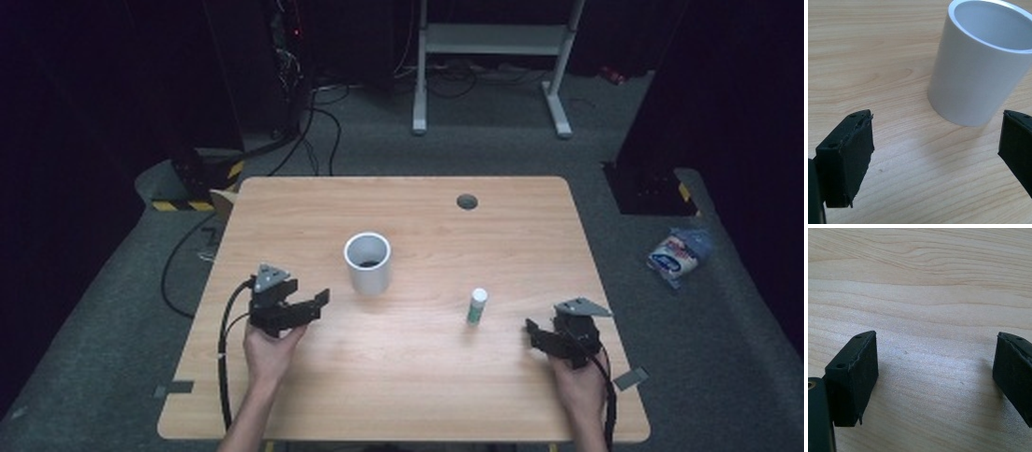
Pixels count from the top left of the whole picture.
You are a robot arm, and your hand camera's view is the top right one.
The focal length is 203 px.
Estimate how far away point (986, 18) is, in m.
0.200
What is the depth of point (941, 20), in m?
0.345
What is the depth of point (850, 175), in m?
0.074
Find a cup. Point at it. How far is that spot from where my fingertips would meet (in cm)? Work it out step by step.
Where the fingertips would meet: at (934, 125), depth ≈ 11.4 cm
Cup: at (985, 60), depth ≈ 15.0 cm
Ahead = object depth − fingertip depth = 15.0 − 11.4 = 3.6 cm
Right of the fingertips ≈ 4.1 cm
Down from the fingertips ≈ -4.6 cm
Distance = √(ahead² + right² + down²) = √(3.6² + 4.1² + (-4.6)²) = 7.1 cm
